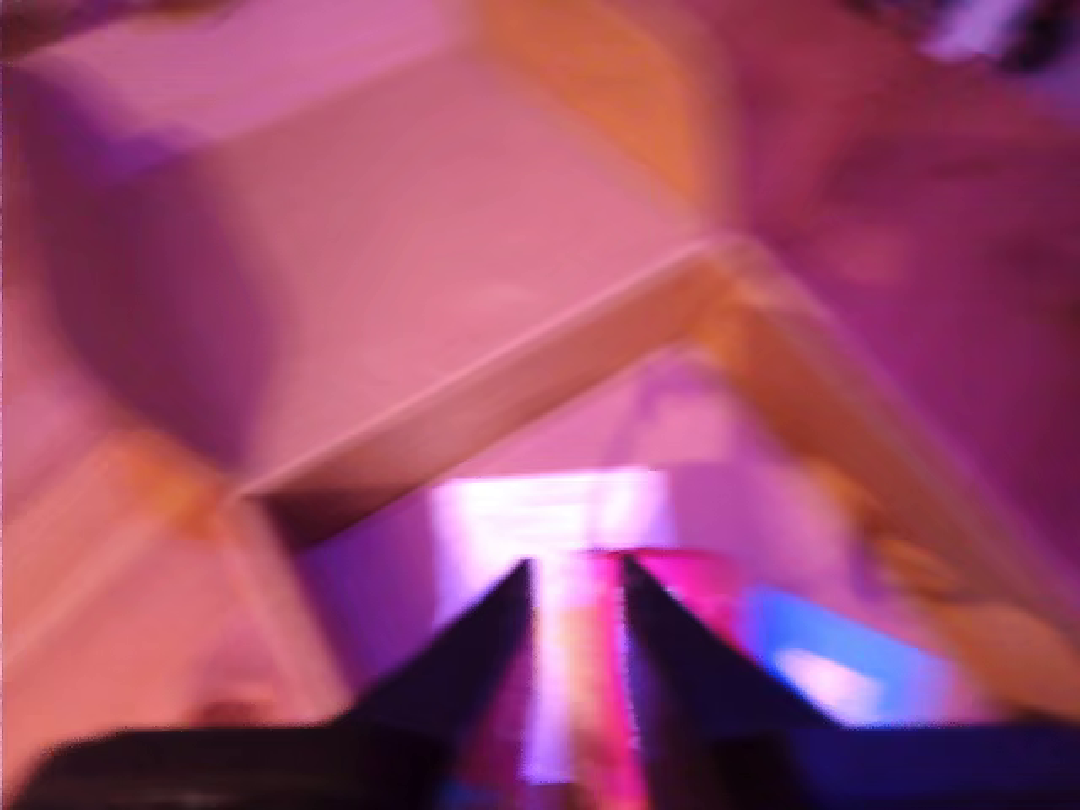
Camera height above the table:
11.3 inches
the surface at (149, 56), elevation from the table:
1.6 inches
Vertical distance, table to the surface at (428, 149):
1.2 inches
